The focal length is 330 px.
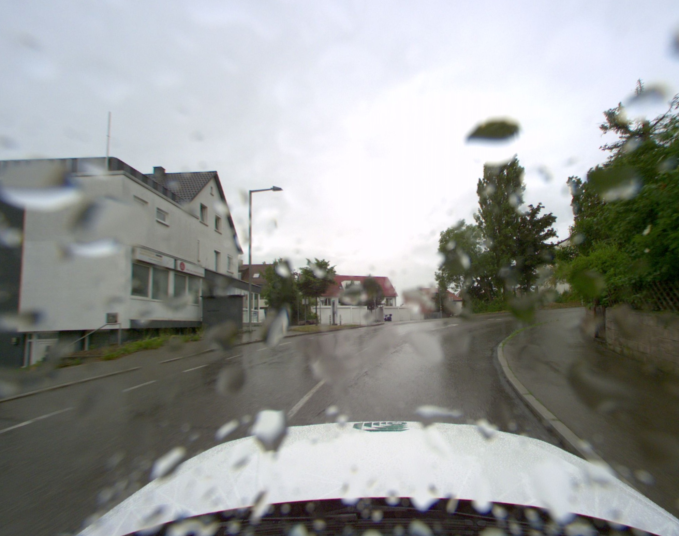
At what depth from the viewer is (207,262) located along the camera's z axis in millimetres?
24172

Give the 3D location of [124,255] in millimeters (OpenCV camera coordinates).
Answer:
(-8509, -441, 14413)

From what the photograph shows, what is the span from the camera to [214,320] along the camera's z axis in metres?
18.9

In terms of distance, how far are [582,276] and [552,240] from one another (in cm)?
3570

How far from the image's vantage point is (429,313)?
71017 mm

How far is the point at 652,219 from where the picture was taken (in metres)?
5.03

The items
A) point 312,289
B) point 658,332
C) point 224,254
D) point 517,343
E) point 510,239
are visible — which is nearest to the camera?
point 658,332

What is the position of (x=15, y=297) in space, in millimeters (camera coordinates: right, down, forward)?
(-12919, 1271, 14846)

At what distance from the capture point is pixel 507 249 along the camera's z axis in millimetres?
39059

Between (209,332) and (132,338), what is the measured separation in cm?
286

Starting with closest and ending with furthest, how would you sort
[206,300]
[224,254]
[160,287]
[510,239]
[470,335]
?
[470,335] → [160,287] → [206,300] → [224,254] → [510,239]

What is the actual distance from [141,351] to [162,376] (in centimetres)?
455

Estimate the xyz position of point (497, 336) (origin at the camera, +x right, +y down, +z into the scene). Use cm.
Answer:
(642, 272, 1261)

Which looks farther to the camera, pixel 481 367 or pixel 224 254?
pixel 224 254

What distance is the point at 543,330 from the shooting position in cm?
1234

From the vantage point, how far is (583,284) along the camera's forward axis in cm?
1026

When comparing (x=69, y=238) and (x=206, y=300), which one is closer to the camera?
(x=69, y=238)

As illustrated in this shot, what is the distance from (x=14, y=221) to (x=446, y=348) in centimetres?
1813

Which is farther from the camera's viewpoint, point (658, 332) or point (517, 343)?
point (517, 343)

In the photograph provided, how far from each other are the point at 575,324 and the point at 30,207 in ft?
77.8

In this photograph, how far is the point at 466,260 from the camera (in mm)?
41186

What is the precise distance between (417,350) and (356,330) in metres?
9.20

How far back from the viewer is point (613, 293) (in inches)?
294
